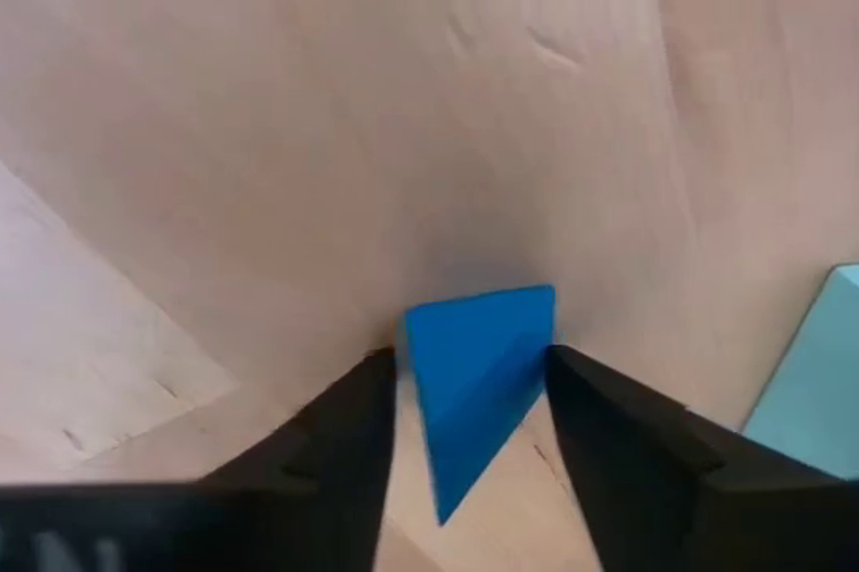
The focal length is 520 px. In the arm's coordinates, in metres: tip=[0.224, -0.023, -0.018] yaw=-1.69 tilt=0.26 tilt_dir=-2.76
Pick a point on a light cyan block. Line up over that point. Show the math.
Light cyan block: pixel (858, 366)
Where the gripper would land: (475, 368)
Error right in the image ≈ 0.076 m
Error up in the image ≈ 0.004 m
Image right, in the arm's axes = (cos(yaw), sin(yaw)) = (cos(-1.69), sin(-1.69)) = (-0.119, -0.993)
Image up, in the arm's axes = (-sin(yaw), cos(yaw)) = (0.993, -0.119)
Move = error right * image right + error up * image up = 0.076 * (-0.119, -0.993) + 0.004 * (0.993, -0.119) = (-0.005, -0.076) m
Target = tip + move = (0.224, -0.023) + (-0.005, -0.076) = (0.219, -0.099) m
Length of the move = sqrt((-0.005)^2 + (-0.076)^2) = 0.076 m
Lined up already (within 0.02 m)? 0.076 >= 0.02, so no
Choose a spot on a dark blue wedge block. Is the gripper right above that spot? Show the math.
Dark blue wedge block: pixel (476, 374)
Where the gripper would land: (475, 368)
Error right in the image ≈ -0.003 m
Error up in the image ≈ 0.011 m
Image right, in the arm's axes = (cos(yaw), sin(yaw)) = (cos(-1.69), sin(-1.69)) = (-0.119, -0.993)
Image up, in the arm's axes = (-sin(yaw), cos(yaw)) = (0.993, -0.119)
Move = error right * image right + error up * image up = -0.003 * (-0.119, -0.993) + 0.011 * (0.993, -0.119) = (0.011, 0.002) m
Target = tip + move = (0.224, -0.023) + (0.011, 0.002) = (0.235, -0.021) m
Length of the move = sqrt(0.011^2 + 0.002^2) = 0.011 m
Lined up (within 0.02 m)? 0.011 < 0.02, so yes
